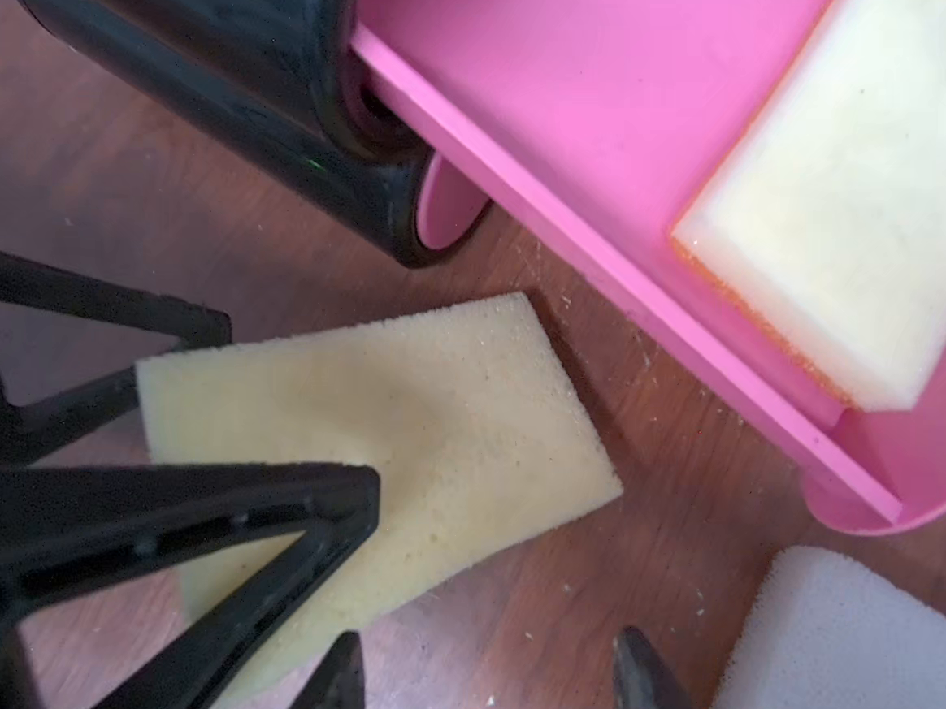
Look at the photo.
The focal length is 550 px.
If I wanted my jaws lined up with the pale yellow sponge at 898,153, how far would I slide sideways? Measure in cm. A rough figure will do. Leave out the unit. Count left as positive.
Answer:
-11
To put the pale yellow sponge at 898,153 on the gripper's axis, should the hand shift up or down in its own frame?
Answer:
up
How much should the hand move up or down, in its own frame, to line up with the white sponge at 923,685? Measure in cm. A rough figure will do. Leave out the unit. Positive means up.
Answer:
-5
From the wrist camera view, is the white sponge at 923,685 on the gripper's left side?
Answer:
no
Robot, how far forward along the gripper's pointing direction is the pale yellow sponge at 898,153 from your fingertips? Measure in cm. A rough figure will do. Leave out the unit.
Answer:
9
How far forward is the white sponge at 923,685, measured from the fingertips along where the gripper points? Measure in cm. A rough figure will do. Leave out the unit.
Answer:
3
